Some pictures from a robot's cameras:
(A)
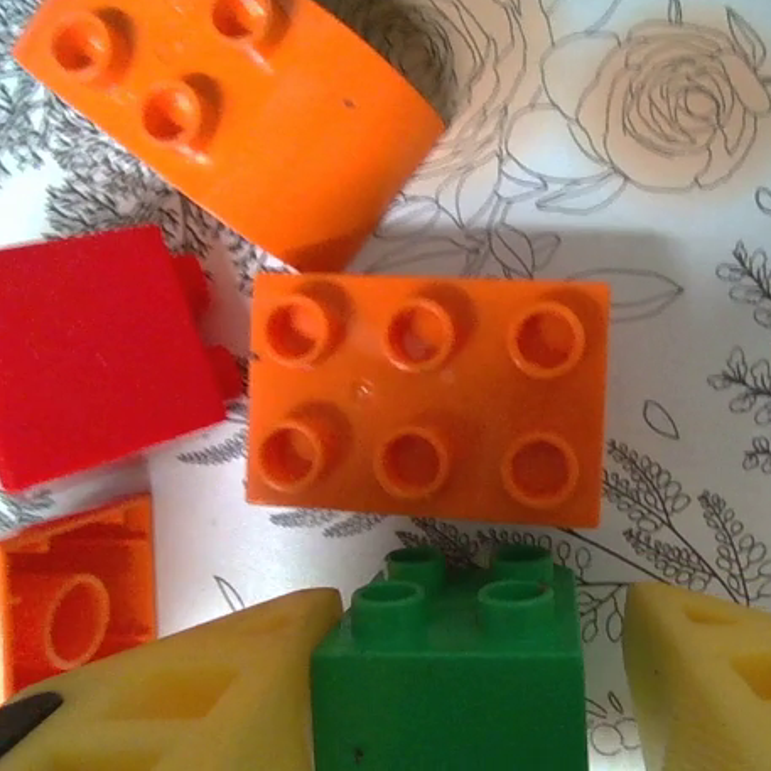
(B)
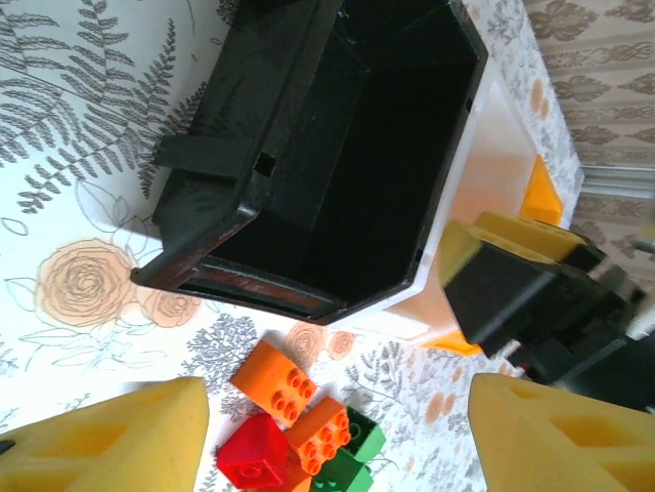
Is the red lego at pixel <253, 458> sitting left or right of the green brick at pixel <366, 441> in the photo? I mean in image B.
Left
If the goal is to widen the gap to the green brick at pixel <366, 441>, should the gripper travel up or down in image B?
Up
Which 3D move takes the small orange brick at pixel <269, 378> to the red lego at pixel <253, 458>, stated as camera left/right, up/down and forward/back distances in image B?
0.9 cm to the left / 4.4 cm down / 0.8 cm back
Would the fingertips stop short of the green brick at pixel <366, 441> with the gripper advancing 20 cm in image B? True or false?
False
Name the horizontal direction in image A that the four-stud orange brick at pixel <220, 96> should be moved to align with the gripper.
Right
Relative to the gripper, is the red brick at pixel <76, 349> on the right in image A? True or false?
False
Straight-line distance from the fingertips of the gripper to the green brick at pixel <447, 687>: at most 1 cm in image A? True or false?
False
